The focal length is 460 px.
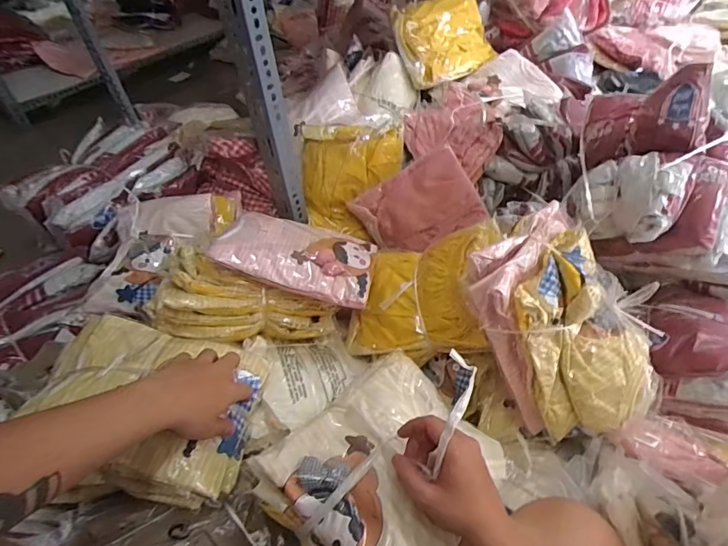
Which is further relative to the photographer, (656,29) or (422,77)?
(656,29)

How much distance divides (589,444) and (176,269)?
0.69 m

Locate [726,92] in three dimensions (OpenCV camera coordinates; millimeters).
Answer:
(575, -286, 690)

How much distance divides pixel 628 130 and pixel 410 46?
58.5 centimetres

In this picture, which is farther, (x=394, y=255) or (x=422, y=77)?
(x=422, y=77)

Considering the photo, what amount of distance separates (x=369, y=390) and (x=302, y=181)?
0.50 metres

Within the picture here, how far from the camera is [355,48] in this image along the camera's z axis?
120.3 cm

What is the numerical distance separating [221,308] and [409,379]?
0.32 m

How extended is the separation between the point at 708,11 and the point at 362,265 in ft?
6.46

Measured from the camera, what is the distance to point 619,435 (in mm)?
640

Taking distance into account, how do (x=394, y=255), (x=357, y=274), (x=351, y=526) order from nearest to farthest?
(x=351, y=526) → (x=357, y=274) → (x=394, y=255)

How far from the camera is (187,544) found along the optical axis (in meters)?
0.54

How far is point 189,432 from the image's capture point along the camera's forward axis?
1.657 feet

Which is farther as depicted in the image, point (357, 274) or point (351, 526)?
point (357, 274)

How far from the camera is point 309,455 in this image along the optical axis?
0.55 metres

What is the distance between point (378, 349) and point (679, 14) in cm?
194.2

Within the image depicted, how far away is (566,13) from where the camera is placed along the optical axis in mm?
1107

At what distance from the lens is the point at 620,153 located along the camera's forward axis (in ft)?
2.49

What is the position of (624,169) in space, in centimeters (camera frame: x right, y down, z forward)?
(42.5, -16.9, 72.1)

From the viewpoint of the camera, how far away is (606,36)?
1417 millimetres

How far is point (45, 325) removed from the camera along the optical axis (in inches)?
34.78

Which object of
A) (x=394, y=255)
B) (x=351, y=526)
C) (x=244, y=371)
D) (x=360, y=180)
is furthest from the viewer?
(x=360, y=180)

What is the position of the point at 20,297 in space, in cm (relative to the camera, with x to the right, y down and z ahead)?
(-66.6, 4.8, 94.7)
